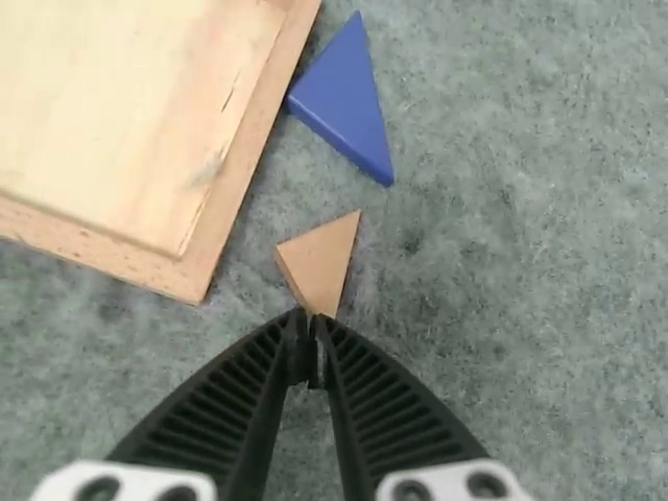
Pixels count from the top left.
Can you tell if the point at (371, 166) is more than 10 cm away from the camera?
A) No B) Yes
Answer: B)
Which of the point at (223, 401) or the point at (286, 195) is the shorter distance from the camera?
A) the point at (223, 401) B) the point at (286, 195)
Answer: A)
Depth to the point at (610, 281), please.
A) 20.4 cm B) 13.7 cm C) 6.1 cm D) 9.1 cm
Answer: A)
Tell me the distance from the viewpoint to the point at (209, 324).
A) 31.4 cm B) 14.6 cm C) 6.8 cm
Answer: B)
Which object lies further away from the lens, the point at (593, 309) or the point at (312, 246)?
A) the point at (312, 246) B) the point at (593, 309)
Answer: B)
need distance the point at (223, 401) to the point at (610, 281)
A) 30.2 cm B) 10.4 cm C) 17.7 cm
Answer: C)
